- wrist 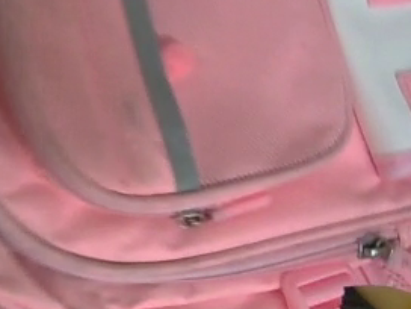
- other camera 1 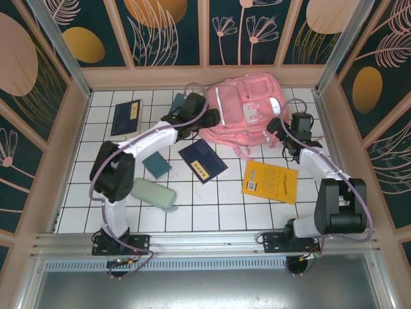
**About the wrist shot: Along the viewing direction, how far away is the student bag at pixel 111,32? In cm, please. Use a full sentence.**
The photo places the student bag at pixel 111,32 at a depth of 21.2 centimeters.

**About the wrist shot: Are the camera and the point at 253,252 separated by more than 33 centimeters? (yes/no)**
No

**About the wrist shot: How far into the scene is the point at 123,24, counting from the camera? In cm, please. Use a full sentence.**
The distance between the lens and the point at 123,24 is 21.6 centimeters.

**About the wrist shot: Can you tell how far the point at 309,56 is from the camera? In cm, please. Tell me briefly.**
The depth of the point at 309,56 is 25.7 centimeters.

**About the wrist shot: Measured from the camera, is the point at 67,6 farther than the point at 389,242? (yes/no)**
No

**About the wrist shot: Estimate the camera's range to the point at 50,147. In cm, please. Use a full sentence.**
From the lens, the point at 50,147 is about 19.4 centimeters away.

